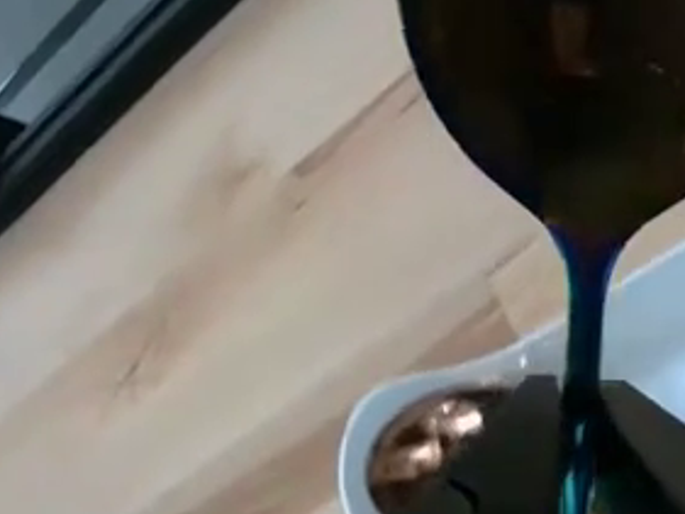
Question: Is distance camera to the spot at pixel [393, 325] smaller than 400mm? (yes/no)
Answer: yes

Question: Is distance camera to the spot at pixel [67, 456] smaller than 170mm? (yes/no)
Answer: no

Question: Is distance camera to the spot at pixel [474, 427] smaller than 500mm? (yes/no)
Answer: yes

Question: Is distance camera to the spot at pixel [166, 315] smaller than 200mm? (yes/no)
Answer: no

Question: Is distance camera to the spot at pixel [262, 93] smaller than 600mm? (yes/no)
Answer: yes

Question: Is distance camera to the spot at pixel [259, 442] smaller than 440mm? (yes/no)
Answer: yes

